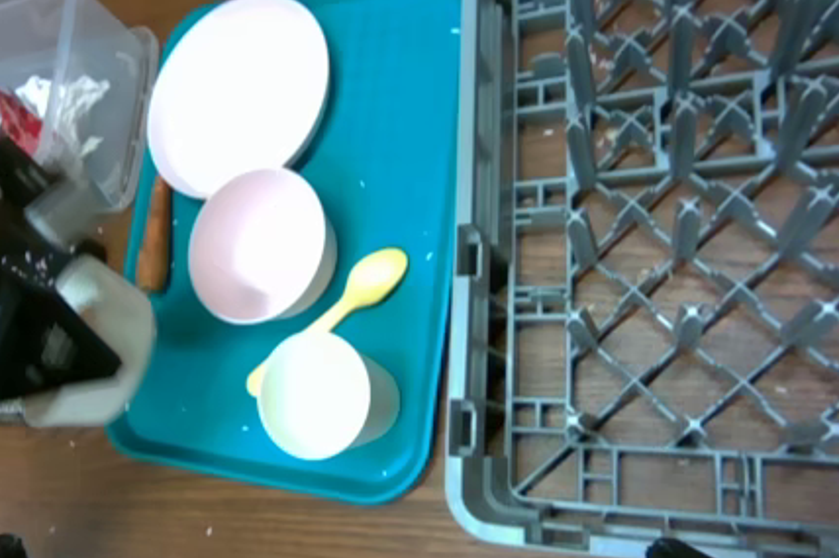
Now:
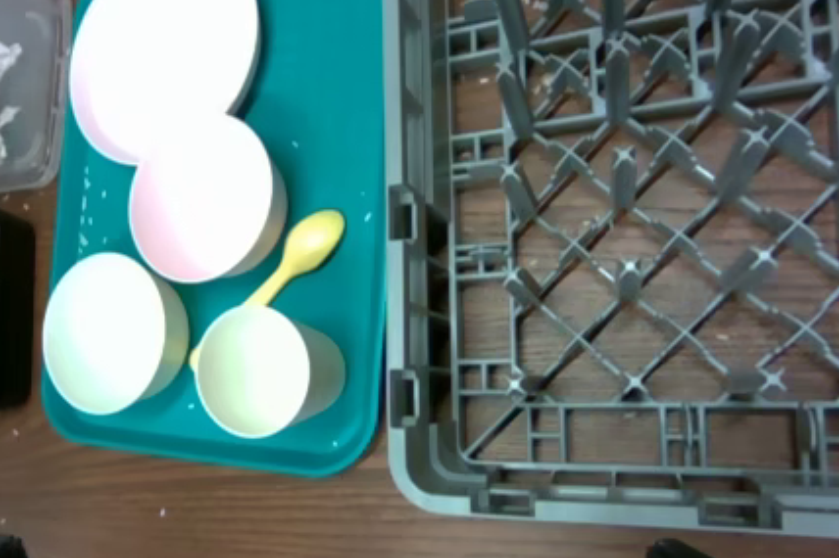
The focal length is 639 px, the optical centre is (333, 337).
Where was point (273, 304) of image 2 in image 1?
[336, 331]
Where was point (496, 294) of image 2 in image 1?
[553, 336]
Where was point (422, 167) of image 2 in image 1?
[488, 209]
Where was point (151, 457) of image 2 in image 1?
[202, 475]
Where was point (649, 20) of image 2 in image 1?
[714, 82]
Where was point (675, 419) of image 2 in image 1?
[730, 469]
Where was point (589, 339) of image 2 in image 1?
[645, 383]
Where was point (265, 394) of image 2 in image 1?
[322, 419]
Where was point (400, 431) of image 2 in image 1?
[457, 460]
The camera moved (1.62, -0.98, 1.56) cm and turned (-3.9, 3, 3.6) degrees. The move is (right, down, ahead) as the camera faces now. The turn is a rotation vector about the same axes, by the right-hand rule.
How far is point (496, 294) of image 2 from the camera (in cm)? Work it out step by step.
In image 1: (553, 336)
Lens distortion: small
Without the rotation = (553, 336) rotated by (3.9, -3, -3.6) degrees = (515, 280)
Parallax in x = 515 - 496 = 19 px
Pixels from centre = 515 - 333 = 182 px
Depth = (focal length * move right - pixels from centre * move ahead) / parallax = (639 * 1.62 - 182 * 1.56) / 19 = (1035.18 - 283.92) / 19 = 751.26 / 19 = 39.5 cm
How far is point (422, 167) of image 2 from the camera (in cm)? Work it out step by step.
In image 1: (488, 209)
Lens distortion: small
Without the rotation = (488, 209) rotated by (3.9, -3, -3.6) degrees = (446, 156)
Parallax in x = 446 - 422 = 24 px
Pixels from centre = 446 - 333 = 113 px
Depth = (focal length * move right - pixels from centre * move ahead) / parallax = (639 * 1.62 - 113 * 1.56) / 24 = (1035.18 - 176.28) / 24 = 858.9 / 24 = 35.8 cm
